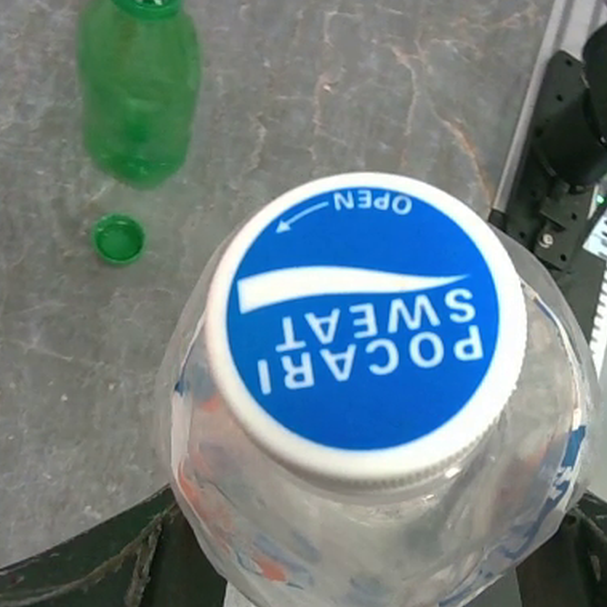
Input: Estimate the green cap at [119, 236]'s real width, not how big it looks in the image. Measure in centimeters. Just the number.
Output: 2.9
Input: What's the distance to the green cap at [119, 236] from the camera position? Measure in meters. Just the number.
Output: 0.381
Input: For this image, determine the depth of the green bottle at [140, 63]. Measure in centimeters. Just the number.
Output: 28.6
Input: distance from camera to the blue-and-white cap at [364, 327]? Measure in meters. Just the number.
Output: 0.058
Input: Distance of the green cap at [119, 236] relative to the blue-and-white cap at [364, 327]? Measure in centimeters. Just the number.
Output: 36.9
